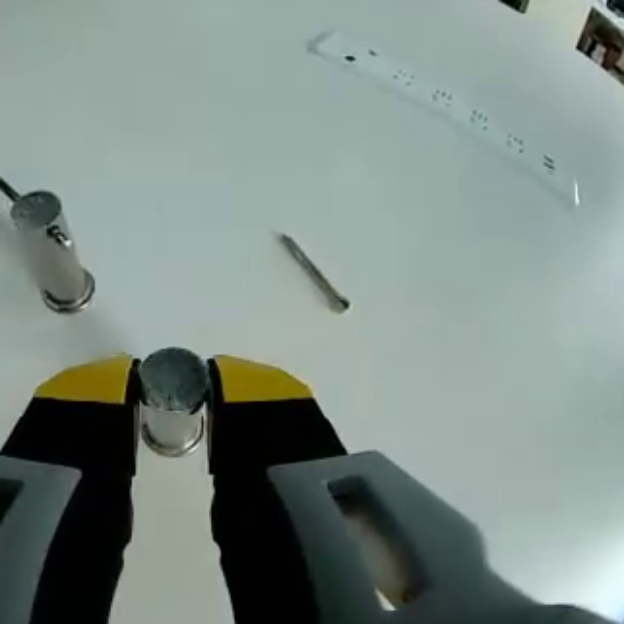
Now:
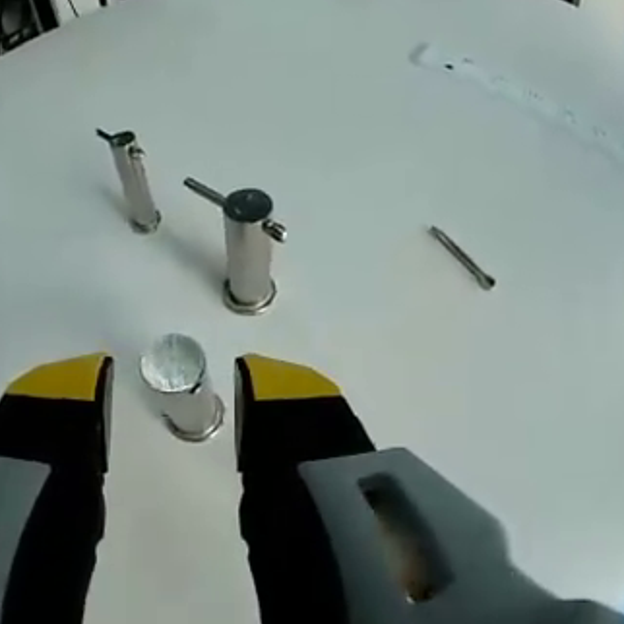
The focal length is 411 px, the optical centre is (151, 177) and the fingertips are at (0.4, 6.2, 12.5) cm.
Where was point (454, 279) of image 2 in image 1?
[302, 296]
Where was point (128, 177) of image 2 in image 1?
out of view
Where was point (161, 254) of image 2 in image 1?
out of view
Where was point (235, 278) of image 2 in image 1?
[43, 276]
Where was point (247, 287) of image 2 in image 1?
[56, 286]
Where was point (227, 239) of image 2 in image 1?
[24, 239]
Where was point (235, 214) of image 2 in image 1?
[22, 218]
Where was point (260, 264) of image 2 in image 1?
[65, 265]
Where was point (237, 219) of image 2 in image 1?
[22, 224]
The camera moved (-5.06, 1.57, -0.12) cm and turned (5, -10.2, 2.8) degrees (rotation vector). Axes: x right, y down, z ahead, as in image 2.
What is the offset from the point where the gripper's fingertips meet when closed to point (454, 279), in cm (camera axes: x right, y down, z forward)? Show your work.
In image 1: (302, 296)
Lens distortion: too large to triangulate
Depth by eye ≈ 16.7 cm
Right of the camera ≈ 15.9 cm
Down from the camera ≈ 5.3 cm
From the fingertips = (right, down, depth) − fingertips = (15.9, 5.3, 16.7) − (0.4, 6.2, 12.5) = (15.5, -0.9, 4.2) cm
Between the fingers? no
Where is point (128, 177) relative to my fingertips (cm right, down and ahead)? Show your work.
In image 1: out of view, so can't triangulate
Depth by eye ≈ 21.1 cm
Right of the camera = (x − centre x) × depth / focal length = (128 − 151) × 21.1 / 411 = -1.2 cm
Down from the camera = (y − centre y) × depth / focal length = (177 − 177) × 21.1 / 411 = 0.0 cm
From the fingertips = (right, down, depth) − fingertips = (-1.2, 0.0, 21.1) − (0.4, 6.2, 12.5) = (-1.6, -6.2, 8.6) cm
Between the fingers? no
